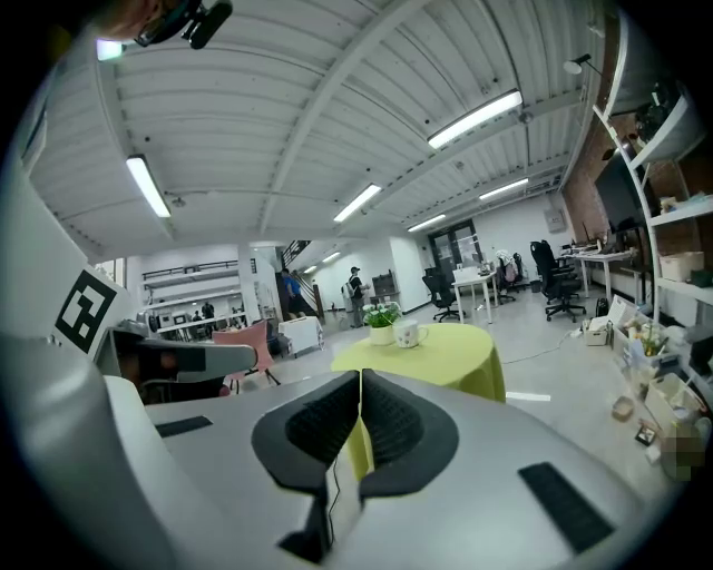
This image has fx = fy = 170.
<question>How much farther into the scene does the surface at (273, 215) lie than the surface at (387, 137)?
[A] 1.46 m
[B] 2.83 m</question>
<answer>[A] 1.46 m</answer>
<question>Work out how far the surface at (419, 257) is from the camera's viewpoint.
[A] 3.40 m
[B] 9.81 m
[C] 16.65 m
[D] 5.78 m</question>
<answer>[D] 5.78 m</answer>
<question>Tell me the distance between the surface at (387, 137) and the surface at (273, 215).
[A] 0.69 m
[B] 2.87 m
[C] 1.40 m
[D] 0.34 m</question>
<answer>[B] 2.87 m</answer>
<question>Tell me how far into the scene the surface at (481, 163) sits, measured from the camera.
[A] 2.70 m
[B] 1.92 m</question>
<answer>[A] 2.70 m</answer>
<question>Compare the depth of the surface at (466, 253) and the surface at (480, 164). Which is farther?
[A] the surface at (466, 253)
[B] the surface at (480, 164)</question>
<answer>[A] the surface at (466, 253)</answer>
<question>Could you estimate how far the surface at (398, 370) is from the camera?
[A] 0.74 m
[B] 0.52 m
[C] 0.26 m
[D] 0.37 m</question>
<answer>[B] 0.52 m</answer>
